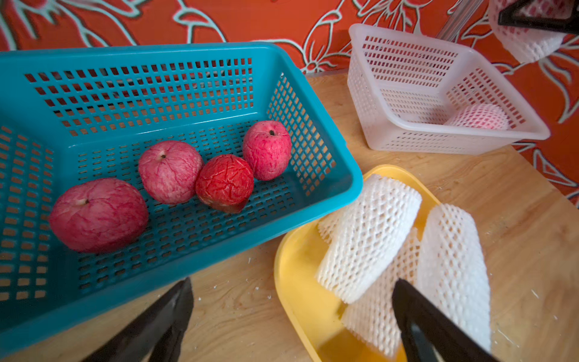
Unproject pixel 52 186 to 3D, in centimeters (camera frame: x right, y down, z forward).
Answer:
(-28.4, 1.3, 23.9)

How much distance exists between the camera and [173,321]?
0.08m

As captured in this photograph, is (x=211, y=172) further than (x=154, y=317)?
Yes

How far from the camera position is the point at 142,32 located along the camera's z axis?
0.986 ft

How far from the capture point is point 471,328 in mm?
176

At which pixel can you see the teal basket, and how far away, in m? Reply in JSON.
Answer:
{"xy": [157, 87], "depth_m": 0.273}

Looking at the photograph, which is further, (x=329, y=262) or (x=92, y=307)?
(x=329, y=262)

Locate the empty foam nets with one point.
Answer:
(369,238)

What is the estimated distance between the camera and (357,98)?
1.356 feet

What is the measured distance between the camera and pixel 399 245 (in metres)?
0.22

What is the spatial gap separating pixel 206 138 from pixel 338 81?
1.084ft

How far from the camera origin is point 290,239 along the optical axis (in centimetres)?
22.1

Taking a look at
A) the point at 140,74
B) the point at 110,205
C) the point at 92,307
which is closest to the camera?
the point at 92,307

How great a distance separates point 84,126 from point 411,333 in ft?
1.28

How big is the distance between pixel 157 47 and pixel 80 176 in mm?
182

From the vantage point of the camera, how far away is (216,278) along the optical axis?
24.0 centimetres

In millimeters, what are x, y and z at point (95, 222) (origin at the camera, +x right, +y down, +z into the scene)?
(-177, 40, 181)

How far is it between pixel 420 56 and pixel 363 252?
1.533 feet

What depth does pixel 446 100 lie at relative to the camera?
0.52 m

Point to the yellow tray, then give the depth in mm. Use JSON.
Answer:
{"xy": [300, 276], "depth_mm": 256}
